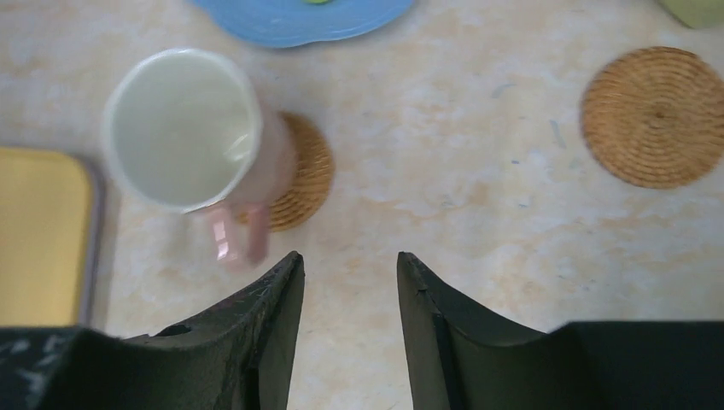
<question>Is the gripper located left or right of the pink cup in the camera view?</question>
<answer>right</answer>
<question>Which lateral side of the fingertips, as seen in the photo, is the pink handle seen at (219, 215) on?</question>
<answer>left</answer>
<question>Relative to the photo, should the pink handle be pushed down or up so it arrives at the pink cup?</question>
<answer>up</answer>
